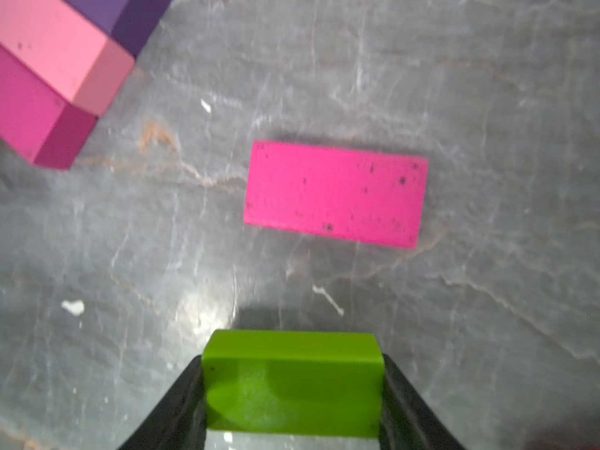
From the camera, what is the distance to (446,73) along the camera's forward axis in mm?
97

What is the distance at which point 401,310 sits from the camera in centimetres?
10.0

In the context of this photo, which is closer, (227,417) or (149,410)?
(227,417)

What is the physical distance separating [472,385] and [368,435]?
4.4 centimetres

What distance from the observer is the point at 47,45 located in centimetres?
9.7

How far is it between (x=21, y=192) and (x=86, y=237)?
0.130ft

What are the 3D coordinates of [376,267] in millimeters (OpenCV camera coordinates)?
(30, 15, 100)

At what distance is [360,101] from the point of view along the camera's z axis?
0.100 metres

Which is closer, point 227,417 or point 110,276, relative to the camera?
point 227,417

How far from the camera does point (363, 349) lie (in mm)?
86

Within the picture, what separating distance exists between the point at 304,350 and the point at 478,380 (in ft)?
0.223

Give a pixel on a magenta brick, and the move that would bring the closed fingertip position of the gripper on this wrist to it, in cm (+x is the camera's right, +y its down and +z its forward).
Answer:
[336,194], offset (1.5, -6.0, -0.8)

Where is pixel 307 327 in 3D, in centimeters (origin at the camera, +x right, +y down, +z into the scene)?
(0.3, 3.9, 10.3)

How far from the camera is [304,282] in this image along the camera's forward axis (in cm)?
10.3

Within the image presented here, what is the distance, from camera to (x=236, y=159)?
0.105 meters

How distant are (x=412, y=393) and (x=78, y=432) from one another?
146 millimetres

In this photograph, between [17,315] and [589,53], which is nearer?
[589,53]

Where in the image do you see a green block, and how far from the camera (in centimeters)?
(293,381), 8.4 centimeters

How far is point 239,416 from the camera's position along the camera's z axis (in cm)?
8.6
